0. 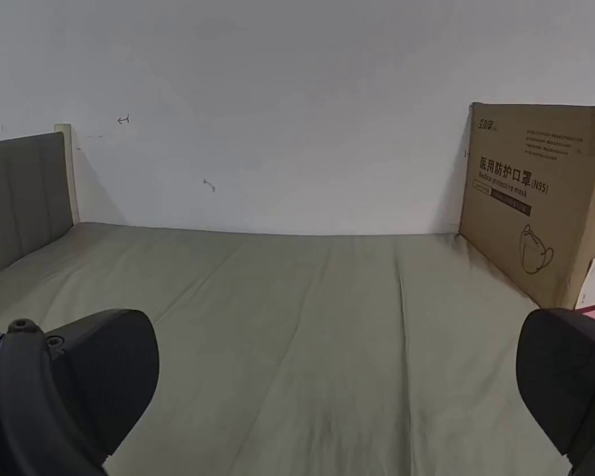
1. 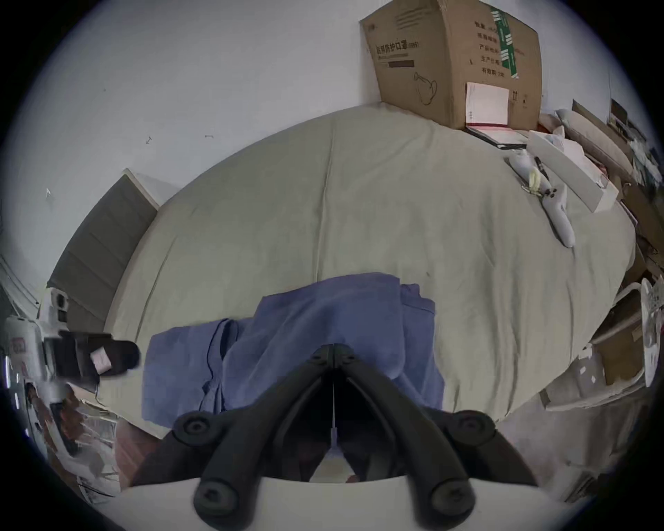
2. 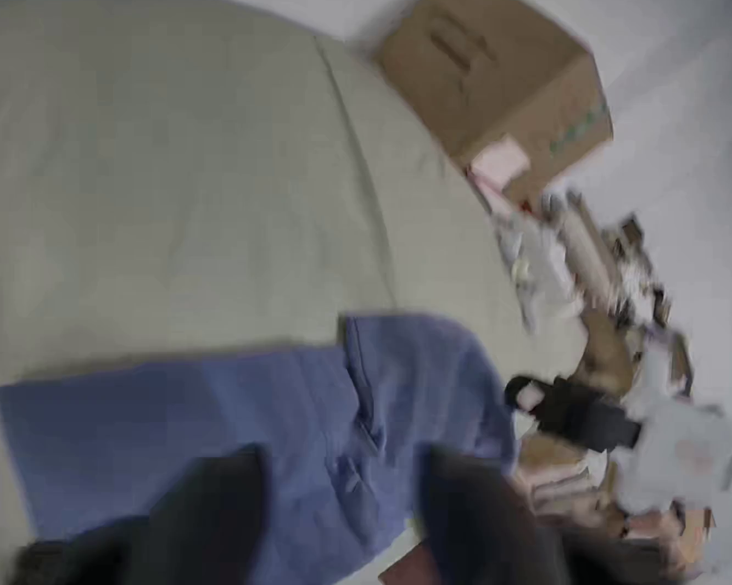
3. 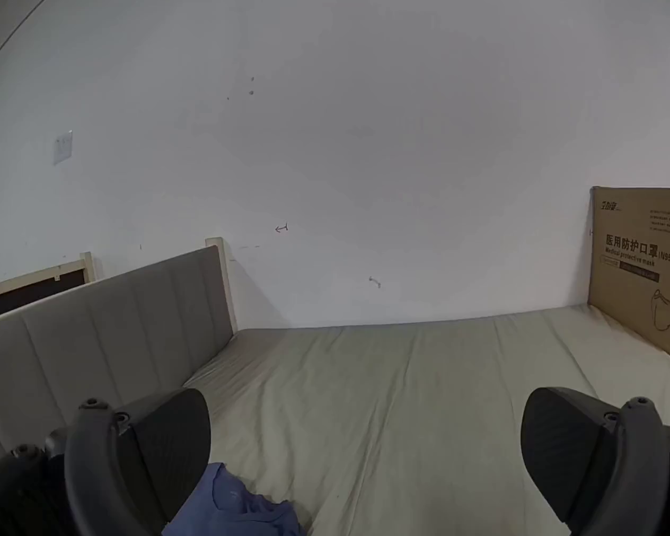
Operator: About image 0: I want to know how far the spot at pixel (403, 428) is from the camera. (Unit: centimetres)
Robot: 41 cm.
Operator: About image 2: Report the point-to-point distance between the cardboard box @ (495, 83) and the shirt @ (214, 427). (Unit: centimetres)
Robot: 92 cm.
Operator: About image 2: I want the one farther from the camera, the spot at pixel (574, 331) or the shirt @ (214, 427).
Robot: The spot at pixel (574, 331).
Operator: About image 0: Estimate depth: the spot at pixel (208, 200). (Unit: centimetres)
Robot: 111 cm.
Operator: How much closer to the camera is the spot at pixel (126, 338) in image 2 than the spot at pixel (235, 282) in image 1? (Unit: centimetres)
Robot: 13 cm.
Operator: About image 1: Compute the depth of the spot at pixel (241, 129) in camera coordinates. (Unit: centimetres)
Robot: 79 cm.
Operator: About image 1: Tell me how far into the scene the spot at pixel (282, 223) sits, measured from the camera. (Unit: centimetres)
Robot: 34 cm.
